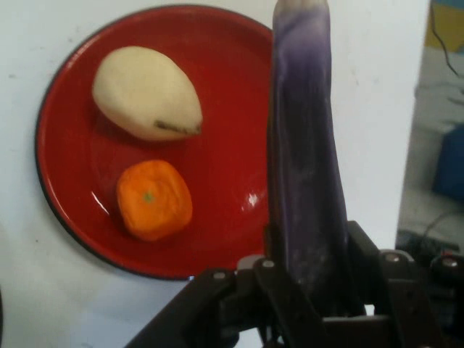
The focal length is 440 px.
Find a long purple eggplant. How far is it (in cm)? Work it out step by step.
Location: (307, 201)
Endpoints: (268, 163), (335, 155)
Size in pixels = √((335 − 268)² + (163 − 155)²) = 67 px
True size ≈ 2.8 cm
Depth = focal length × true size / size in pixels = 440 × 2.8 / 67 = 18.4 cm
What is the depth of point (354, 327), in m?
0.109
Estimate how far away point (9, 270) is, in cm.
35.7
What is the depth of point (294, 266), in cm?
16.9
